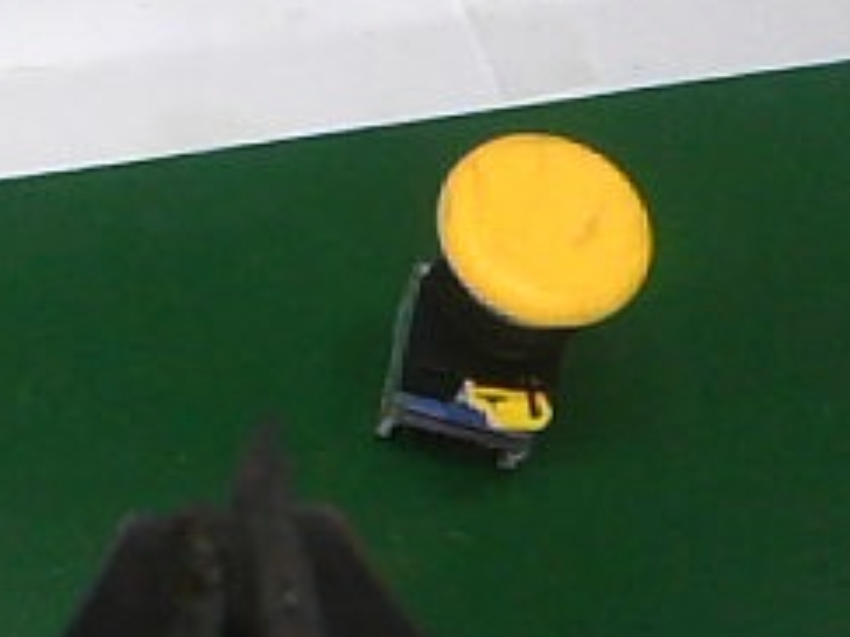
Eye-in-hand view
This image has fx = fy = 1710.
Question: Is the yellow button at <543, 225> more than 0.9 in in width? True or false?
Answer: true

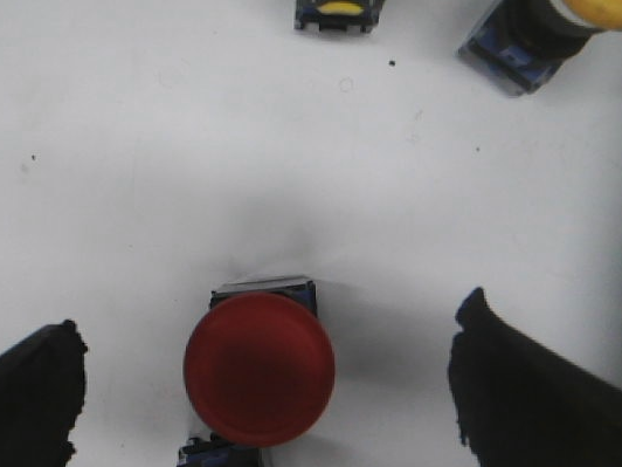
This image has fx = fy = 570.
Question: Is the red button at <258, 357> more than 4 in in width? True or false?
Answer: false

